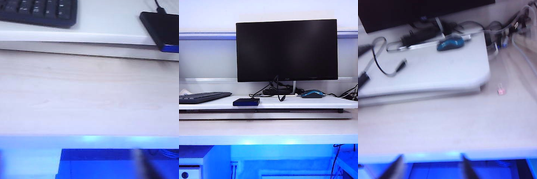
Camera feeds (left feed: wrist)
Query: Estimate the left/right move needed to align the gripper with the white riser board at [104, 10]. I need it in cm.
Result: I'd say 2.9 centimetres right.
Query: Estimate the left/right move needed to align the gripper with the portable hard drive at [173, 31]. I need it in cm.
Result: I'd say 14.5 centimetres right.
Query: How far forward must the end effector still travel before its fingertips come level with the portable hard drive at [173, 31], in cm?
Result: 33.2 centimetres more.
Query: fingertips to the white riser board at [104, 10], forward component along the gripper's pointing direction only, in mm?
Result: 411 millimetres or so.
